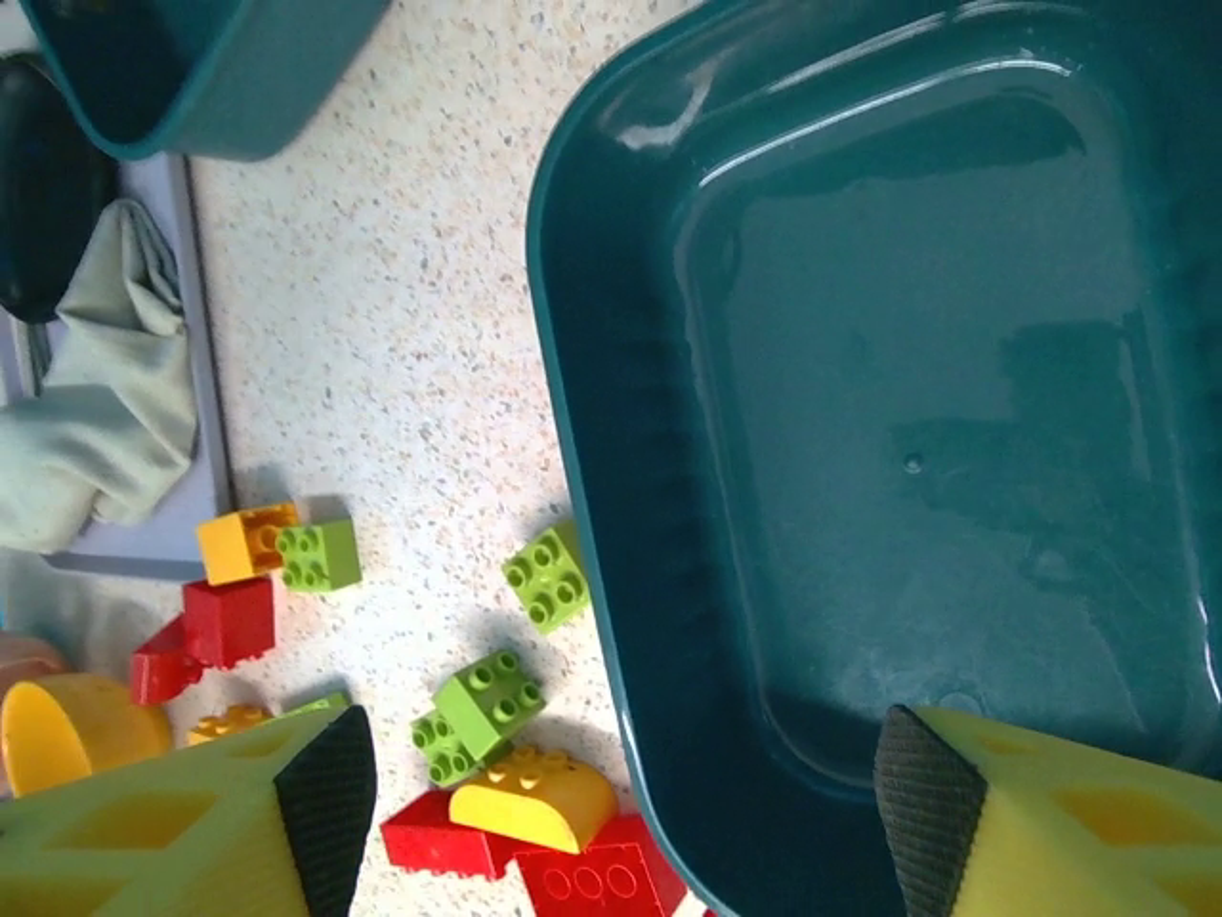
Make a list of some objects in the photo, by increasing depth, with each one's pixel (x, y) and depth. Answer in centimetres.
- teal plastic bin: [883, 339]; 22.6 cm
- red toy brick: [623, 874]; 27.8 cm
- teal plastic bin: [224, 79]; 28.0 cm
- green toy brick: [547, 575]; 28.1 cm
- yellow toy brick: [556, 801]; 28.2 cm
- green toy brick: [487, 702]; 29.5 cm
- red toy brick: [422, 835]; 31.6 cm
- green toy brick: [434, 736]; 32.1 cm
- green toy brick: [321, 558]; 34.4 cm
- yellow toy brick: [241, 545]; 35.3 cm
- red toy brick: [228, 625]; 37.6 cm
- red toy brick: [161, 669]; 39.0 cm
- gray cloth: [111, 426]; 40.1 cm
- black computer mouse: [56, 184]; 42.2 cm
- gray plastic tray: [163, 547]; 44.1 cm
- yellow cup: [56, 728]; 47.1 cm

